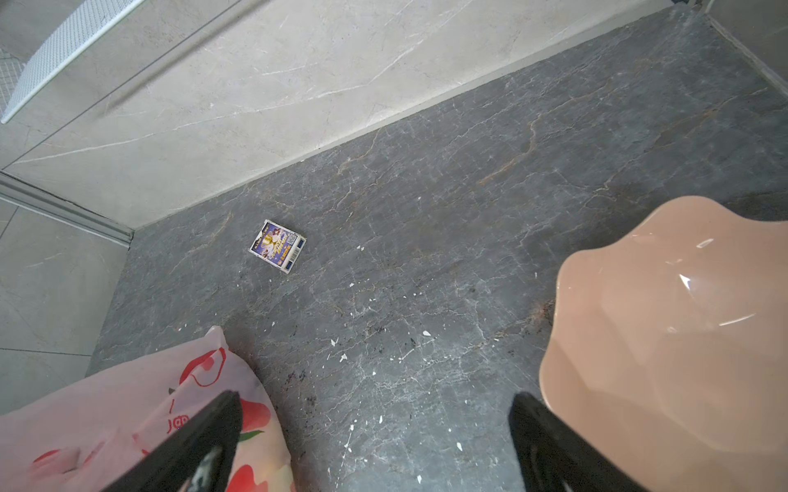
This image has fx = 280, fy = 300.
jaw tip to the small box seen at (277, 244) distance: 396 millimetres
gripper line-up move for the red fruit seen at (255, 411): left by 138 millimetres; down by 218 millimetres
the peach plate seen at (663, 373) left or right of hand: right
fingertips to the red fruit seen at (255, 411) along approach axis: 146 millimetres
